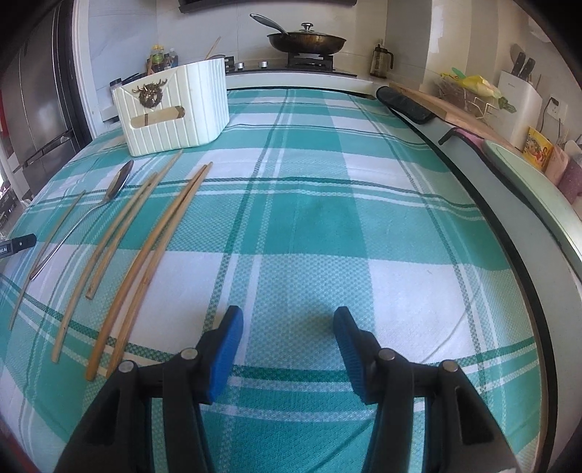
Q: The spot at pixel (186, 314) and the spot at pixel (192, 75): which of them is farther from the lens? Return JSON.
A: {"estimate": "spot at pixel (192, 75)"}
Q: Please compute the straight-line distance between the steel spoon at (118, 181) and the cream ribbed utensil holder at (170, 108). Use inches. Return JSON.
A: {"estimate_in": 4.7}
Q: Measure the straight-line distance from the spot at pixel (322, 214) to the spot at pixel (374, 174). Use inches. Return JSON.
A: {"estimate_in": 3.9}
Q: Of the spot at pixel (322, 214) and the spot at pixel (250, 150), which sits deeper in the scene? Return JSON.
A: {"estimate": "spot at pixel (250, 150)"}
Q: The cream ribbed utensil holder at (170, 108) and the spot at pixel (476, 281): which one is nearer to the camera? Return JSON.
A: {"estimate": "spot at pixel (476, 281)"}
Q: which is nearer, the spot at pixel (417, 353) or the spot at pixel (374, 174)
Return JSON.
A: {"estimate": "spot at pixel (417, 353)"}
